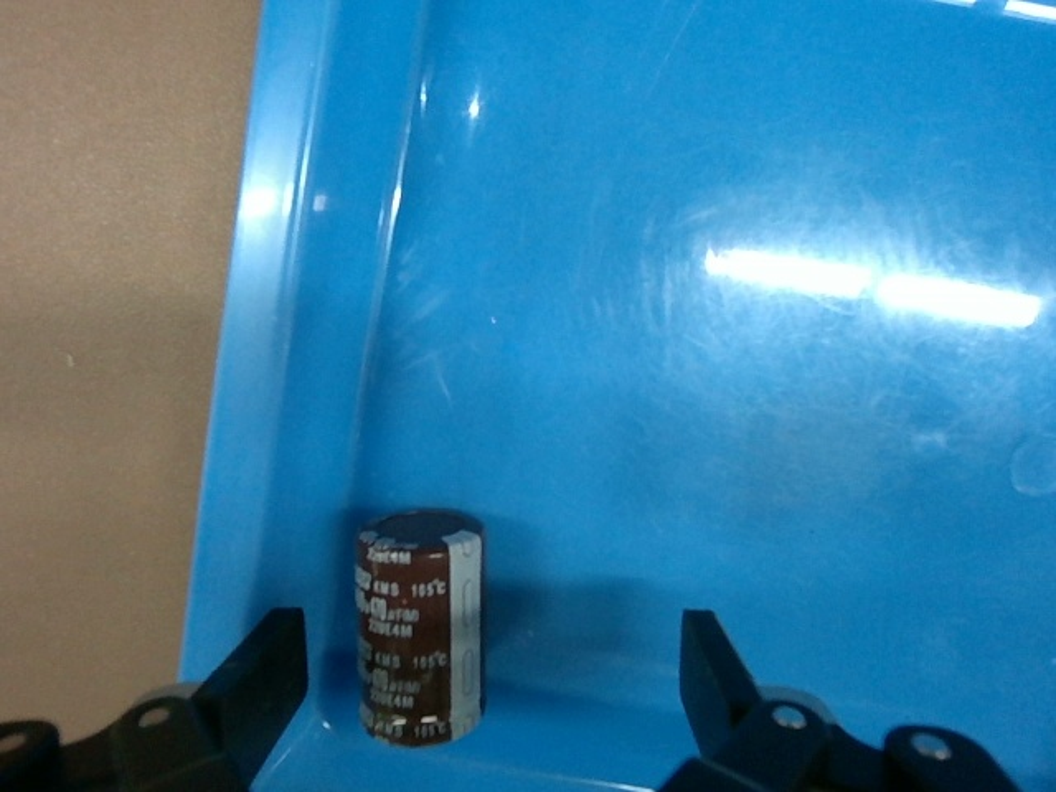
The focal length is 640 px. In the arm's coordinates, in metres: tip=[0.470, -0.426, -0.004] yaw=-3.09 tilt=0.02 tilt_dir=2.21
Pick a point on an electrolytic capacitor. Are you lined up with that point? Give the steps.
Electrolytic capacitor: pixel (419, 627)
Spot straight below the gripper: (493, 644)
Offset right in the picture ≈ -0.013 m
Offset up in the picture ≈ 0.019 m
Picture right, in the arm's axes = (cos(yaw), sin(yaw)) = (cos(-3.09), sin(-3.09)) = (-0.999, -0.052)
Picture up, in the arm's axes = (-sin(yaw), cos(yaw)) = (0.052, -0.999)
Move = offset right × picture right + offset up × picture up = -0.013 × (-0.999, -0.052) + 0.019 × (0.052, -0.999) = (0.014, -0.018) m
Target = tip + move = (0.470, -0.426) + (0.014, -0.018) = (0.484, -0.444) m
Length of the move = √(0.014² + (-0.018)²) = 0.023 m
Lined up (within 0.02 m)? 0.023 ≥ 0.02, so no
